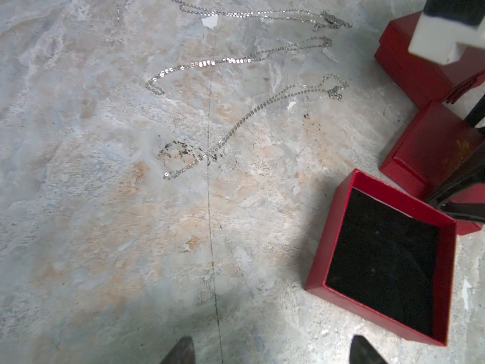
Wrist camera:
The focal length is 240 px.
is the black foam insert left of the jaws Answer: nope
What is the distance between the camera and the black foam insert in cm? Answer: 17.1
